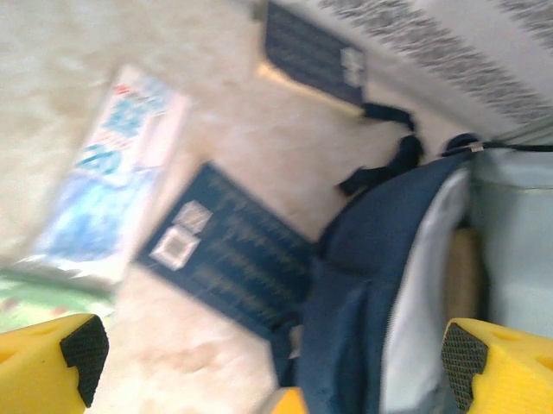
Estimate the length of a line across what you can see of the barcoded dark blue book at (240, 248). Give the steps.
Actual span ≈ 12.3 cm
Edge pixels: (203, 301), (268, 210)
Apparent span = sqrt((268 - 203)^2 + (301 - 210)^2) = 112 px
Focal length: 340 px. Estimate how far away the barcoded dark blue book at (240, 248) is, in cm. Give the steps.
Depth = focal length * actual span / apparent span = 340 * 12.3 / 112 = 37.3 cm
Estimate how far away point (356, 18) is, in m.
0.496
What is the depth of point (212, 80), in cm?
40.6
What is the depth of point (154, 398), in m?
0.304
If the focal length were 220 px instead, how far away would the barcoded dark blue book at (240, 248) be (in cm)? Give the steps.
Depth = focal length * actual span / apparent span = 220 * 12.3 / 112 = 24.2 cm
